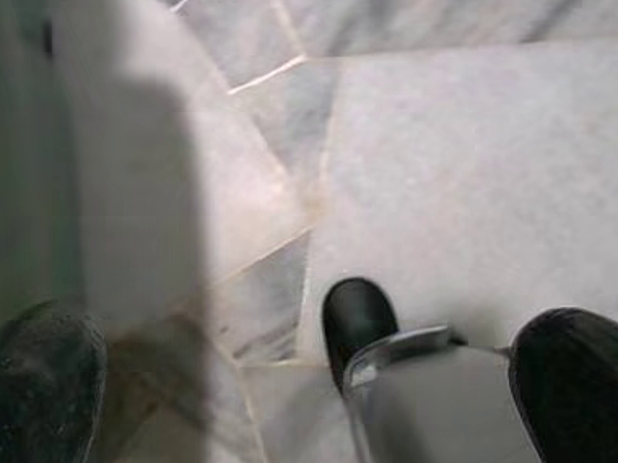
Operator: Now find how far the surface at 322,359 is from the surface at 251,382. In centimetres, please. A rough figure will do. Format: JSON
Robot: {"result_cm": 8}
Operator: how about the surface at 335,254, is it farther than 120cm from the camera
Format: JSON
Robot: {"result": false}
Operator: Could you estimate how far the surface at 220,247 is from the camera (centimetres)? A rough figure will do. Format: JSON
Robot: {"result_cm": 65}
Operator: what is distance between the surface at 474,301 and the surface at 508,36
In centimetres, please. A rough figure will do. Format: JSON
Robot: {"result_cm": 25}
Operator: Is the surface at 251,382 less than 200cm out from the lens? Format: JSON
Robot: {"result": true}
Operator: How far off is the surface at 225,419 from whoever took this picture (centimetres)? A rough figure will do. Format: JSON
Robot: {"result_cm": 65}
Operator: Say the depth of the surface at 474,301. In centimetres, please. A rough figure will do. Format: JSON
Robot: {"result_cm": 63}
